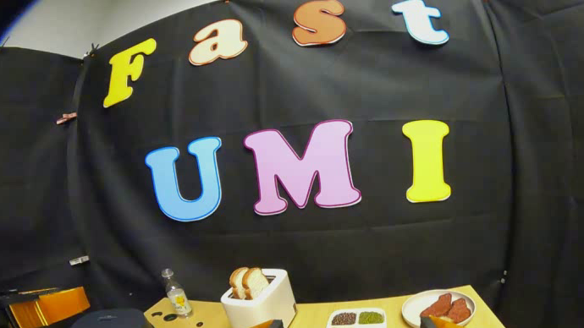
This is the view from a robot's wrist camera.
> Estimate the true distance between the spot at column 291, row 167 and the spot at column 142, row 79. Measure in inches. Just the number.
30.2
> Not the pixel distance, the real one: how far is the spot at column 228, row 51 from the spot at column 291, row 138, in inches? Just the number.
18.7
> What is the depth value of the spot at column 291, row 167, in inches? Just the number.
34.7
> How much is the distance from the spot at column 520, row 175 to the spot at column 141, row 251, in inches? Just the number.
57.6
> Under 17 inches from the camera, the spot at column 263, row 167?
Nope
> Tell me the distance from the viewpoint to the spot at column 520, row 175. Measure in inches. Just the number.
29.4
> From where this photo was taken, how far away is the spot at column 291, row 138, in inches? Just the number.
35.1
